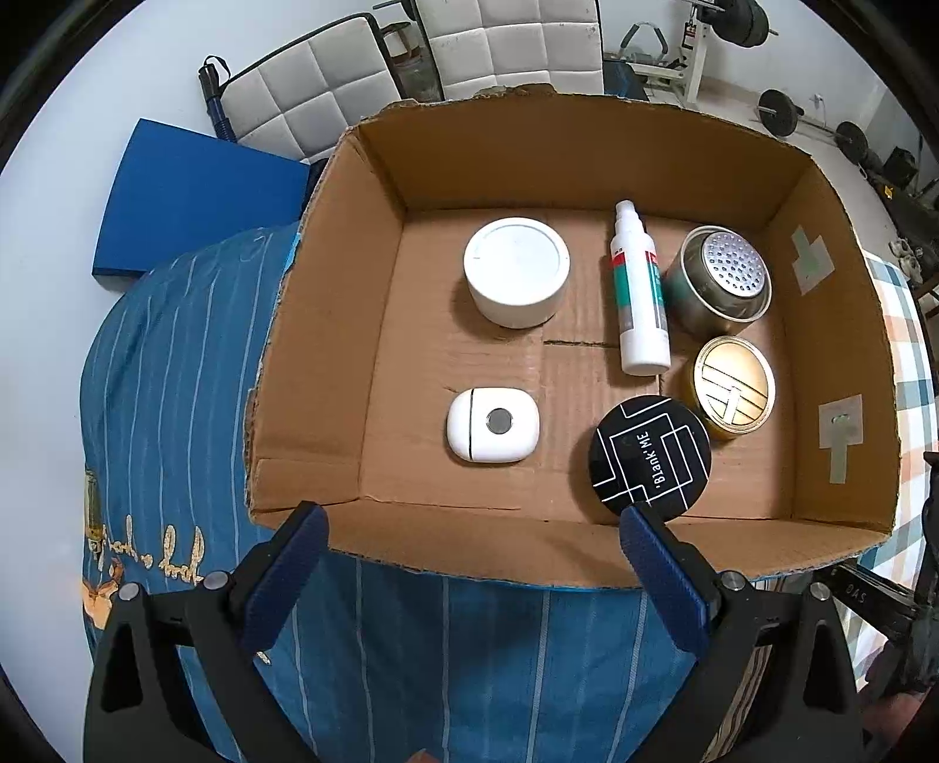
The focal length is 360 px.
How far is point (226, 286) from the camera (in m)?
0.298
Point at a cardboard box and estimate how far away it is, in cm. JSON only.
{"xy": [380, 332], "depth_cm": 25.3}
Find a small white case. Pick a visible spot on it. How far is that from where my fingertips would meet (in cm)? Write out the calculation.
Where the fingertips would meet: at (469, 492), depth: about 13.1 cm
Small white case: at (493, 425), depth: about 20.5 cm
Ahead = object depth - fingertip depth = 20.5 - 13.1 = 7.4 cm
Right of the fingertips: about 1.4 cm
Down from the fingertips: about -1.9 cm
Distance = sqrt(ahead^2 + right^2 + down^2) = sqrt(7.4^2 + 1.4^2 + (-1.9)^2) = 7.8 cm
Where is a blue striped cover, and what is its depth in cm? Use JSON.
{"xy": [386, 661], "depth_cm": 20.5}
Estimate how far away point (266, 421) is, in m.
0.151
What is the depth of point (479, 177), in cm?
22.9
